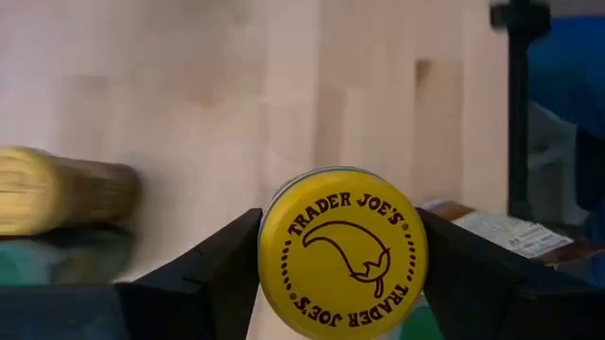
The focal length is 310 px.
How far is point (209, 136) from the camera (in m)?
0.277
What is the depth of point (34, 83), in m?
0.273
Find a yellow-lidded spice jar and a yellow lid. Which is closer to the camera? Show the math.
Yellow-lidded spice jar: pixel (60, 190), depth ≈ 16.9 cm
Yellow lid: pixel (343, 254), depth ≈ 8.0 cm
Comparison: 8.0 < 16.9
Answer: yellow lid
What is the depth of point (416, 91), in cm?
28.9
